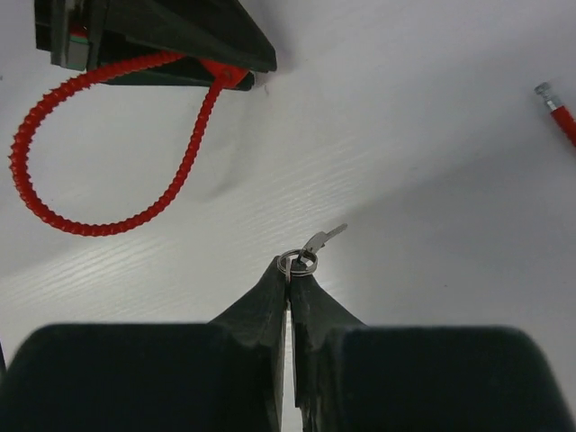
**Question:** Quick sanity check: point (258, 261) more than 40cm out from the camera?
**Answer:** No.

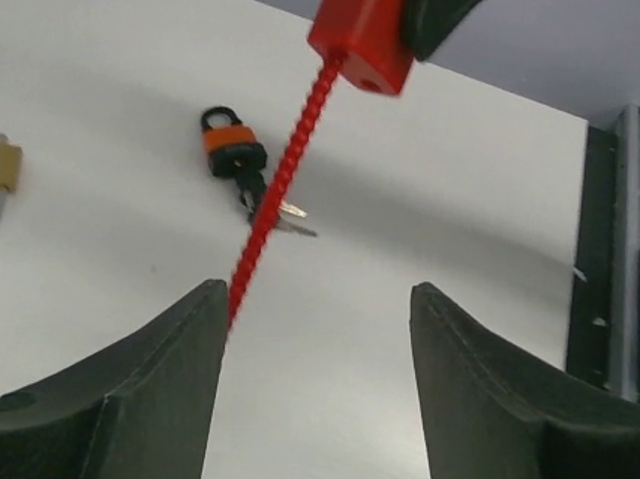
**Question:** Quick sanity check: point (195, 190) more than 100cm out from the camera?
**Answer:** No.

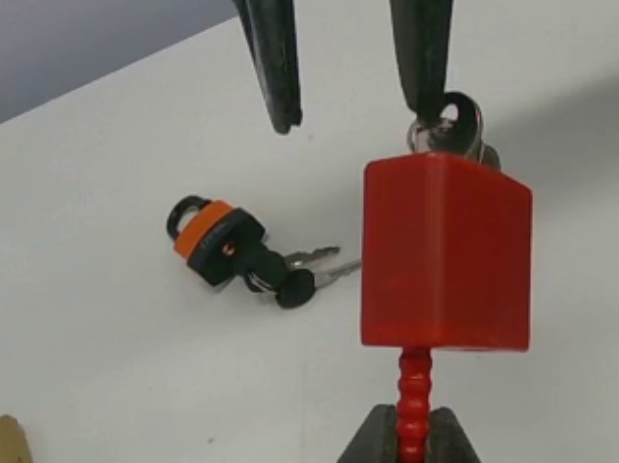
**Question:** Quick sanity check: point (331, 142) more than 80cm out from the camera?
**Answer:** No.

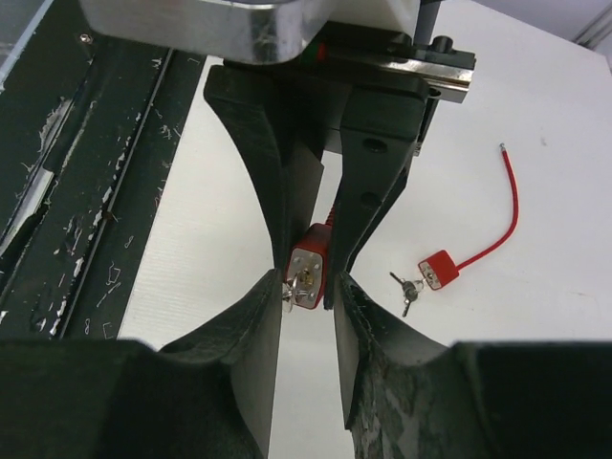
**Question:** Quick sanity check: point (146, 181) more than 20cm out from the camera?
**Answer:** Yes.

